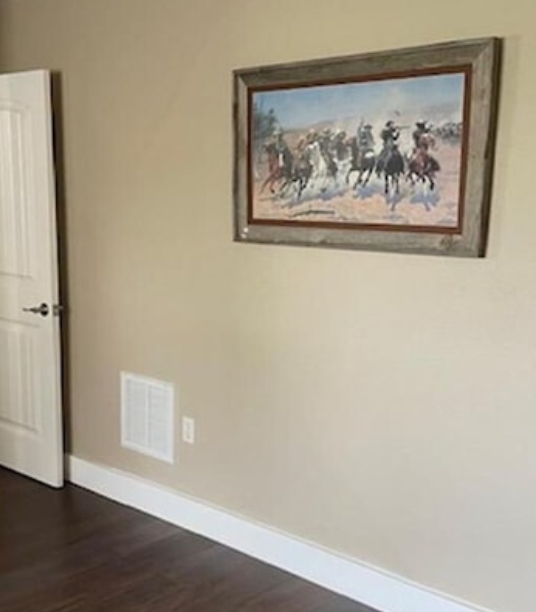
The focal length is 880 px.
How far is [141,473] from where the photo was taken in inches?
160

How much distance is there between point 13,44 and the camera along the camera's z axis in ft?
14.6

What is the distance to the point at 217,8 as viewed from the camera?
136 inches

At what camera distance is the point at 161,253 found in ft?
12.5

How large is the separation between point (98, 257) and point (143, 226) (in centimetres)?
38

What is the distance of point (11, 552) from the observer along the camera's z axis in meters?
3.60

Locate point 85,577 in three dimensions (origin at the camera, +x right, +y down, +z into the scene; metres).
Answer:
(-0.71, 1.05, 3.37)

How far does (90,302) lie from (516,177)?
227 cm

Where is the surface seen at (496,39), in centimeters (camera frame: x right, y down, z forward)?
(68, -79, 264)

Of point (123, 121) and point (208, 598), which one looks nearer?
point (208, 598)

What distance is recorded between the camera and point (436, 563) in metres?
2.96

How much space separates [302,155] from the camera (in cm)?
317

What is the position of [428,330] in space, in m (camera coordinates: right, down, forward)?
(0.53, 0.08, 2.89)

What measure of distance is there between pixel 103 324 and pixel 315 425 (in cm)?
135

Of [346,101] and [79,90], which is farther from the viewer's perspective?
[79,90]

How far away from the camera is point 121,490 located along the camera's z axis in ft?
13.6

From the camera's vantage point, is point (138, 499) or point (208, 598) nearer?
point (208, 598)

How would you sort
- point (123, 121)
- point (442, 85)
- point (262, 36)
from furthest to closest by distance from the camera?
point (123, 121) > point (262, 36) > point (442, 85)

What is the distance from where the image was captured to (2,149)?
4.35m

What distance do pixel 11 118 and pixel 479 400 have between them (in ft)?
8.85

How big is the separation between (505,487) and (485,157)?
3.37 feet

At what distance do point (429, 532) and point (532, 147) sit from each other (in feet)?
4.28

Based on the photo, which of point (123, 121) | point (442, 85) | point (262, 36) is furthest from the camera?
point (123, 121)
